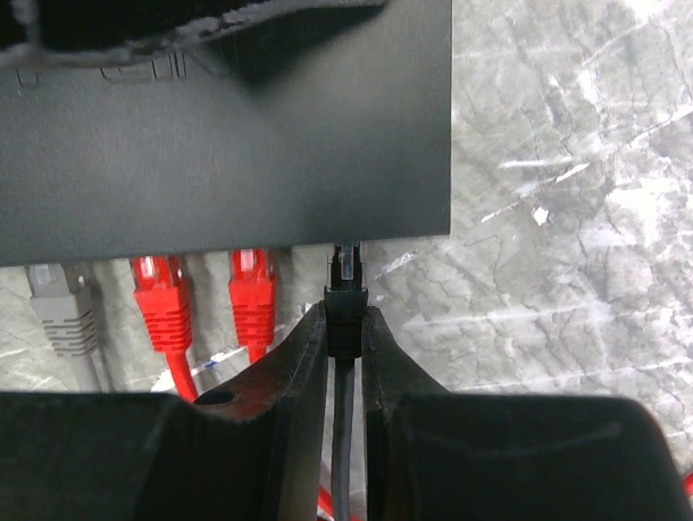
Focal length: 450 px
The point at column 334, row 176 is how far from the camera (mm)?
115
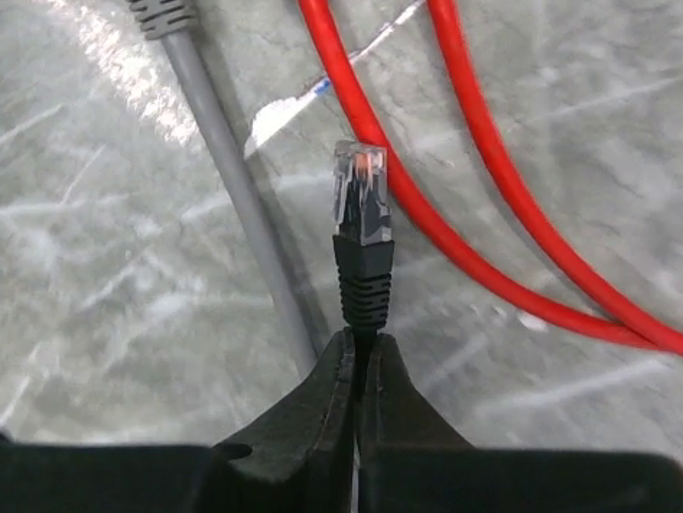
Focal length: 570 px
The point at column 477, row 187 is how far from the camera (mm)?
144
